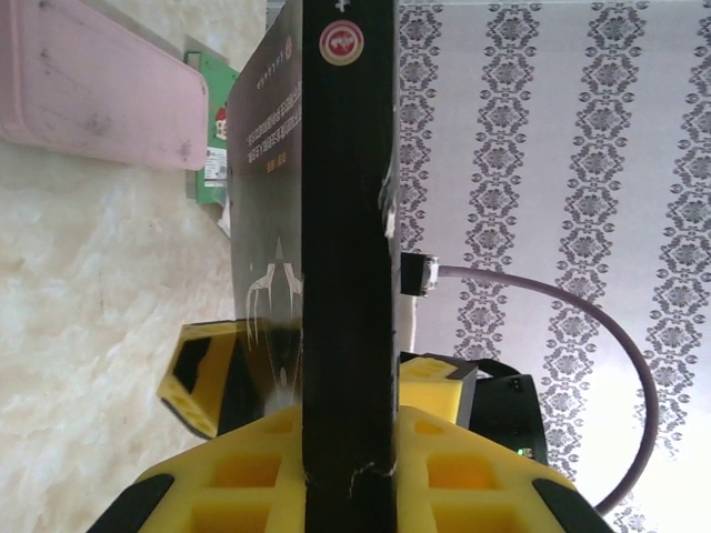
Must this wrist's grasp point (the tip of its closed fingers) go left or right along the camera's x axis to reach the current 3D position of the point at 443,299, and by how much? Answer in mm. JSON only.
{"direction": "right", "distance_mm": 148}

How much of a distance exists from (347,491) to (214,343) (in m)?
0.134

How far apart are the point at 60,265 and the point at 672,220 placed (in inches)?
28.58

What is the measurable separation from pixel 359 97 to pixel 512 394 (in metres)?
0.248

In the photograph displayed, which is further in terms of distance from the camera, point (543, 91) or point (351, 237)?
point (543, 91)

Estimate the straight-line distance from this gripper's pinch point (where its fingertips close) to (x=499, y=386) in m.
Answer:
0.205

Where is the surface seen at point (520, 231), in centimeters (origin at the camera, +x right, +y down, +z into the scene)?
(25.6, -5.7, 64.8)

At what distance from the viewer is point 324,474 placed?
64 mm

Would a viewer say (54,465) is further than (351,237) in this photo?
Yes

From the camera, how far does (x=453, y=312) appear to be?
681 millimetres

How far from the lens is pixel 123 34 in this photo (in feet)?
0.982

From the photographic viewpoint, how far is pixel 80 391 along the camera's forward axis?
0.332 m

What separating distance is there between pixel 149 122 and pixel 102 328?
16.7cm

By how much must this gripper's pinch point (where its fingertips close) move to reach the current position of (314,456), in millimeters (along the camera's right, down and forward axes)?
(-6, -7, -30)

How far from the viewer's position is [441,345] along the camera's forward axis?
0.691m

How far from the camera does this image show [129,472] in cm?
40.0

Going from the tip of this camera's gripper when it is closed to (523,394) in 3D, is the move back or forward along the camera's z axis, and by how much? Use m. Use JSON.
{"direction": "forward", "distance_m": 0.170}

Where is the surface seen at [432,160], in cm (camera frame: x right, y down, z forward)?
(12.7, -16.6, 65.9)

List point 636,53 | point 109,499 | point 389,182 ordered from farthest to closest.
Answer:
point 636,53 → point 109,499 → point 389,182

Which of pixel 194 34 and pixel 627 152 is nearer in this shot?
pixel 194 34

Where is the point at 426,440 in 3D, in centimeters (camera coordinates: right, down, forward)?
(1.3, 2.9, 7.5)

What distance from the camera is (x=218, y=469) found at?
6.9 centimetres

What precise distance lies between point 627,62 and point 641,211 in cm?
20.5

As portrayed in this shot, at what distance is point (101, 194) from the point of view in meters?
0.335

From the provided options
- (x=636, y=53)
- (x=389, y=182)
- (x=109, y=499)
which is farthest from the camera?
(x=636, y=53)

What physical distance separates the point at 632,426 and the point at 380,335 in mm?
765

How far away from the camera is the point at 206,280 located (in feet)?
1.669
